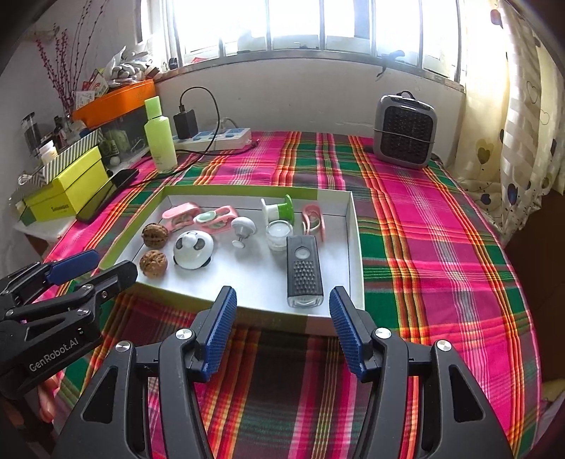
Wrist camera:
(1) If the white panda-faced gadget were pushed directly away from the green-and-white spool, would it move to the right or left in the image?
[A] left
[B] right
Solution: [A]
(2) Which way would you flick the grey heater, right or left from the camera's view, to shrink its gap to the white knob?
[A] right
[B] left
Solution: [B]
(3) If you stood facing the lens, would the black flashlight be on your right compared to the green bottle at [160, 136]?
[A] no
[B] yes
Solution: [A]
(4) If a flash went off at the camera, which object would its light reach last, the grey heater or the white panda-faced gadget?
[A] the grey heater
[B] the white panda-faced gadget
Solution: [A]
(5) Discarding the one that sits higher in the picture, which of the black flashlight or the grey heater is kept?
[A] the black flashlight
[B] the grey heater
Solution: [A]
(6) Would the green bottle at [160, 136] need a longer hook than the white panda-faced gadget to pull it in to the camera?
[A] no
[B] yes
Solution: [B]
